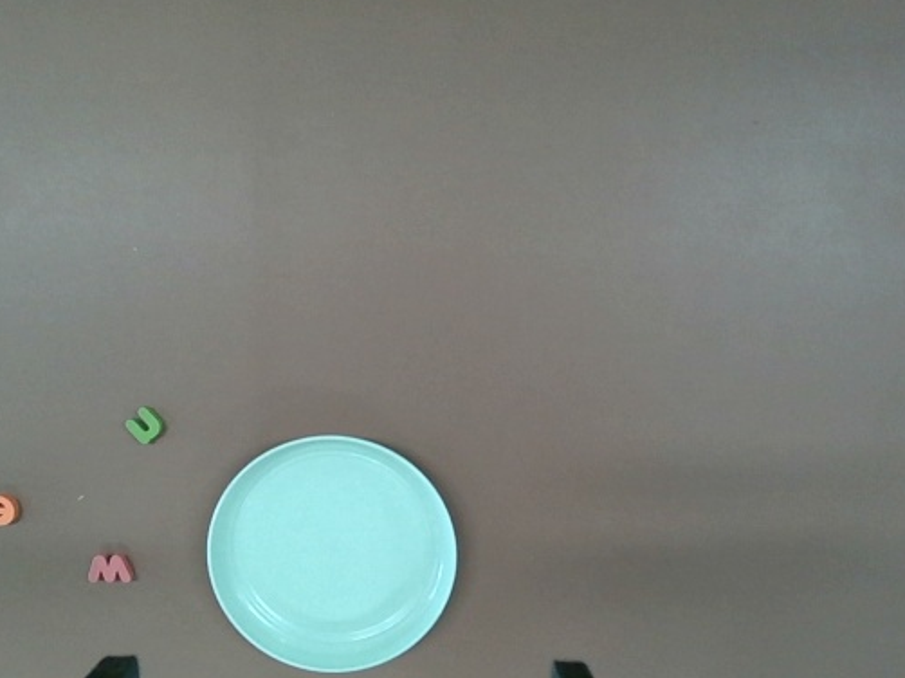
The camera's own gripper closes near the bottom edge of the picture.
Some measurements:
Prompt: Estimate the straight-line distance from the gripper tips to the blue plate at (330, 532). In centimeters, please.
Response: 41.1

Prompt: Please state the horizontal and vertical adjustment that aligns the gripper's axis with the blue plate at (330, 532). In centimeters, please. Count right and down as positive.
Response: [-4.0, 7.7]

